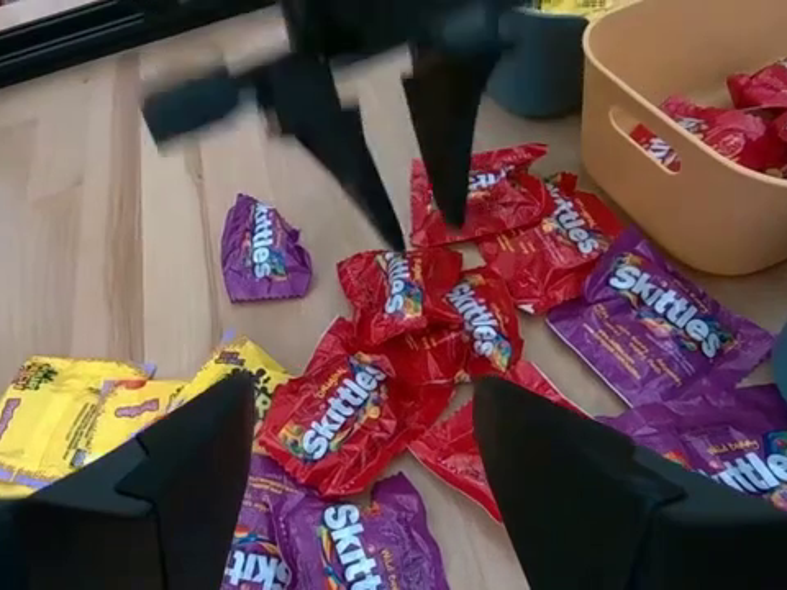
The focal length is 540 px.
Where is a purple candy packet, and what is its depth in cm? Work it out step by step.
Location: (359, 548)
Opposite edges: (295, 562), (428, 530)
Size in pixels = √((428 - 295)² + (562 - 530)²) = 137 px
Actual size ≈ 5.6 cm
Depth = focal length · actual size / size in pixels = 540 · 5.6 / 137 = 22.1 cm
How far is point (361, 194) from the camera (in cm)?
21.9
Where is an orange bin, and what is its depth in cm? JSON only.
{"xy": [732, 218], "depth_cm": 22.4}
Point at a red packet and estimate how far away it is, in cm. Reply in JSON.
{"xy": [505, 205], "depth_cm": 29.8}
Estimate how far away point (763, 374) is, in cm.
23.7
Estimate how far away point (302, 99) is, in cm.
19.5
